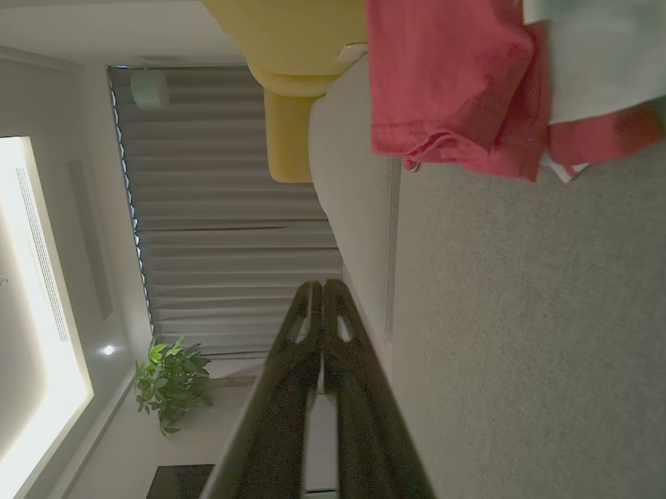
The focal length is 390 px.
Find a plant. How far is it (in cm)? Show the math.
Position in the image: (171, 374)
Endpoints: (137, 388), (204, 384)
Apparent span = √((204 - 137)² + (388 - 384)²) = 67 px
True span ≈ 58.2 cm
Depth = focal length · true span / apparent span = 390 · 58.2 / 67 = 338.8 cm
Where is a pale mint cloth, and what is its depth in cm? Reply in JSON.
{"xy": [653, 35], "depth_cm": 10.6}
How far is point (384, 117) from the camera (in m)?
0.221
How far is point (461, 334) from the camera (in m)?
0.253
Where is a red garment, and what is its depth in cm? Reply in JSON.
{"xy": [458, 59], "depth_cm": 15.7}
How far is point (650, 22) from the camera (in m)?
0.107
